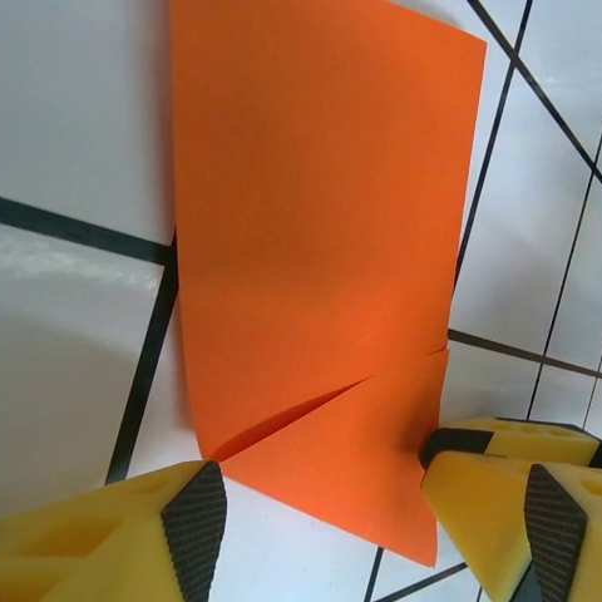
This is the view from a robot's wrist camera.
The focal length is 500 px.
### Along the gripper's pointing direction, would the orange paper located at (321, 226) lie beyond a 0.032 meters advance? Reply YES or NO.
YES

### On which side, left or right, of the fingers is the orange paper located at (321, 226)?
left

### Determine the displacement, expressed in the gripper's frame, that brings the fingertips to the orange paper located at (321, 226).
left 0.013 meters, up 0.036 meters and forward 0.046 meters

